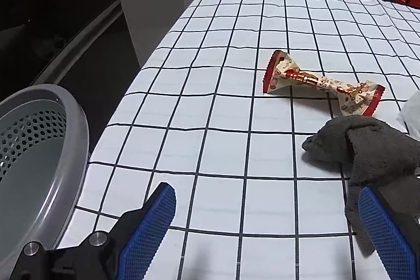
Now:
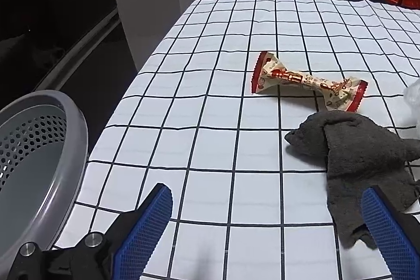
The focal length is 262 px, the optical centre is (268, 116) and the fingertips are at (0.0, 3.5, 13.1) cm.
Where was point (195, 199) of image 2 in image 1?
[205, 206]
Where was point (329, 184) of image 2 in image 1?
[349, 192]
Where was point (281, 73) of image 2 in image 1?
[295, 74]
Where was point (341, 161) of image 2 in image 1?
[366, 167]
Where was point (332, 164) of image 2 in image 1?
[356, 170]
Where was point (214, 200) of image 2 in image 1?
[224, 208]
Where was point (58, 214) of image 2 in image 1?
[60, 217]
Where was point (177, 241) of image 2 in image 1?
[186, 252]
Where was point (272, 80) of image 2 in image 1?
[285, 81]
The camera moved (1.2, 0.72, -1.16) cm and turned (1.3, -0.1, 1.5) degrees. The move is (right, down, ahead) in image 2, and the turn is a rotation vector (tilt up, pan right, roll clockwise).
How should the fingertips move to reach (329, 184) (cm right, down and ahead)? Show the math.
Match in image 1: (349, 192)
Lens distortion: too large to triangulate
Depth ≈ 19.1 cm
Right of the camera ≈ 4.6 cm
Down from the camera ≈ 5.2 cm
Offset = (right, down, depth) − fingertips = (4.6, 5.2, 19.1) − (0.0, 3.5, 13.1) = (4.6, 1.7, 6.0) cm
Between the fingers? no
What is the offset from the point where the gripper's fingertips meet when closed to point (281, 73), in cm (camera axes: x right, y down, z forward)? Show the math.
Match in image 1: (295, 74)
Lens distortion: small
Corrected for the turn = (295, 74) rotated by (-1.3, 0.1, -1.5) degrees = (294, 79)
Parallax in x = 294 − 281 = 13 px
Pixels from centre = 294 − 268 = 26 px
Depth = (focal length × move right − pixels from centre × move ahead) ÷ parallax = (262 × 1.2 − 26 × (-1.16)) ÷ 13 = (314.4 − (-30.16)) ÷ 13 = 344.56 ÷ 13 = 26.5 cm
Right of the camera = (x − centre x) × depth ÷ focal length = (281 − 268) × 26.5 ÷ 262 = 1.3 cm
Down from the camera = (y − centre y) × depth ÷ focal length = (73 − 116) × 26.5 ÷ 262 = -4.3 cm
Offset = (right, down, depth) − fingertips = (1.3, -4.3, 26.5) − (0.0, 3.5, 13.1) = (1.3, -7.8, 13.4) cm
Between the fingers? no
